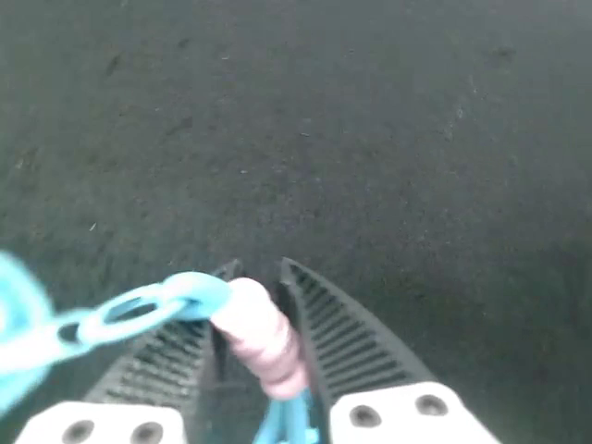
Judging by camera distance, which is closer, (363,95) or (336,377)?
(336,377)

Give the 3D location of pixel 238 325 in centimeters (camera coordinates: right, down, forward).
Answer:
(-1.6, 2.5, 10.1)

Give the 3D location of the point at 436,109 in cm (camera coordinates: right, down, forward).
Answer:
(8.7, -7.6, 28.0)

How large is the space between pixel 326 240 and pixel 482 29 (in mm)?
225

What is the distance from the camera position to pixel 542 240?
0.753 feet

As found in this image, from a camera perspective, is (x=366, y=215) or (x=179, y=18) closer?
(x=366, y=215)

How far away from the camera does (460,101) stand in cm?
28.4

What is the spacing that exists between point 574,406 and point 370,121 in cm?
19.0

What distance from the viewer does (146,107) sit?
11.13 inches

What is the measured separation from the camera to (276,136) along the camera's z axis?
268mm

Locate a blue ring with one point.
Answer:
(139,310)

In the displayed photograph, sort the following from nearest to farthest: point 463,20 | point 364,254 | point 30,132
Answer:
point 364,254
point 30,132
point 463,20

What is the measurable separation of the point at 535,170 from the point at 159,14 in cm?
30.4

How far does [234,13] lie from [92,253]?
0.738 feet

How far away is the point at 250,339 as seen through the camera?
10.2cm

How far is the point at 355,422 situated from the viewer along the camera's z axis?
77mm

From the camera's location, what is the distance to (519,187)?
0.247 m

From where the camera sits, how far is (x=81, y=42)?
321mm
